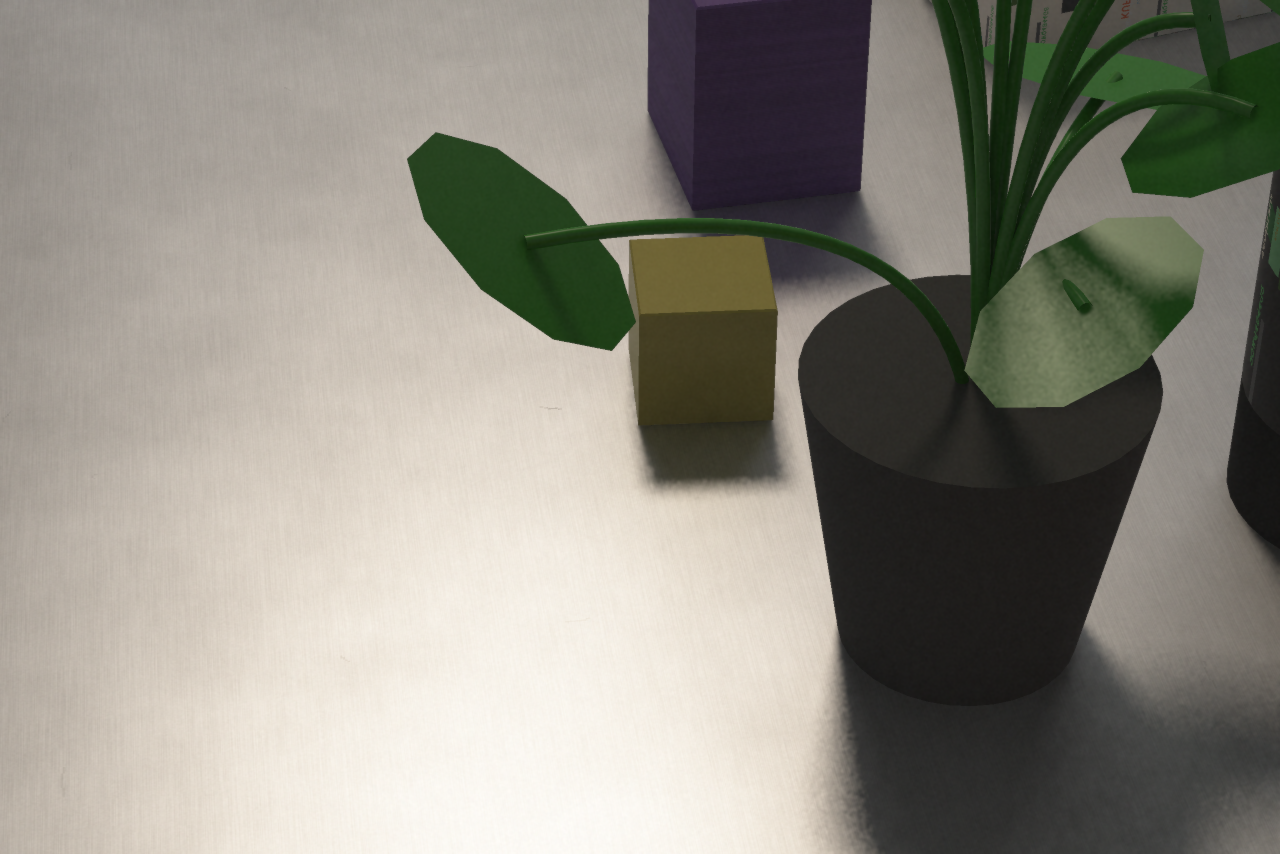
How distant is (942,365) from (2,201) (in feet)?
1.31

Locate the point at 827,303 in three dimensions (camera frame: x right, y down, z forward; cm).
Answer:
(6.5, -4.3, 104.1)

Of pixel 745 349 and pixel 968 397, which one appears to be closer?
pixel 968 397

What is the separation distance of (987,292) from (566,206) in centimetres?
12.3

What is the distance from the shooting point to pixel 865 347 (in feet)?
2.82

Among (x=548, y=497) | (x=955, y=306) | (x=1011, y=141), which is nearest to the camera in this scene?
(x=1011, y=141)

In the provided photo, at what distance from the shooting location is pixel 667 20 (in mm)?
1086

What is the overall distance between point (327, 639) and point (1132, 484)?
242 millimetres

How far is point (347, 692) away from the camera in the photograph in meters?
0.88

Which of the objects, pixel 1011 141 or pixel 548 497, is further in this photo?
pixel 548 497

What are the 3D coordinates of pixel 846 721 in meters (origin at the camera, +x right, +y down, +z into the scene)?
(0.060, 0.085, 0.870)

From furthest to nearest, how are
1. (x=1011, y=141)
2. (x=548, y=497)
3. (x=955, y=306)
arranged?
(x=548, y=497)
(x=955, y=306)
(x=1011, y=141)

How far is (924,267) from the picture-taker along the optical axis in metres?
1.06

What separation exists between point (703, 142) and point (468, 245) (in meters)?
0.33

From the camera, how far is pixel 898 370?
0.85 metres

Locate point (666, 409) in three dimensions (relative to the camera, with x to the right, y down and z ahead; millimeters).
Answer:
(9, -6, 980)

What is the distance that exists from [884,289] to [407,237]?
246mm

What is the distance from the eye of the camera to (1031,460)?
81.8 centimetres

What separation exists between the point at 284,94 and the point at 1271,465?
1.394ft

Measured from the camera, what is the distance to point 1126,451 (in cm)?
82.2

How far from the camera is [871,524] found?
0.84 meters

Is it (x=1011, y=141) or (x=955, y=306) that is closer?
(x=1011, y=141)

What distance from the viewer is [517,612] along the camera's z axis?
0.91 meters
